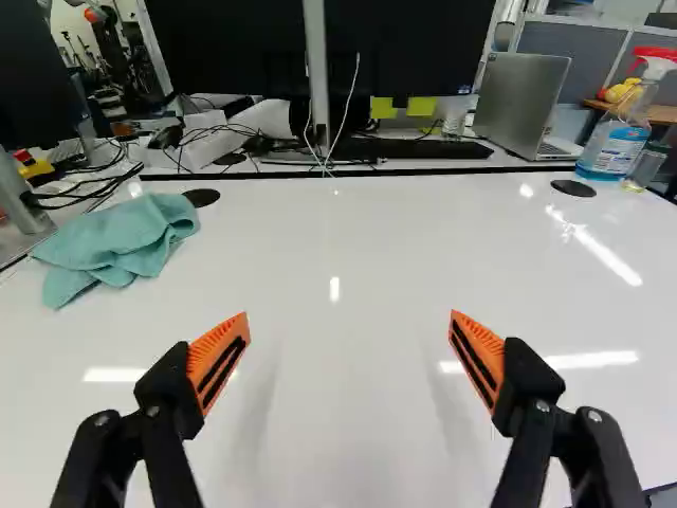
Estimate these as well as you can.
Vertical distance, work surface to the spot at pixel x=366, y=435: 0.00 meters
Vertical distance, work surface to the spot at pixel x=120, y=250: 0.03 meters
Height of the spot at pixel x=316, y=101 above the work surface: 0.14 meters
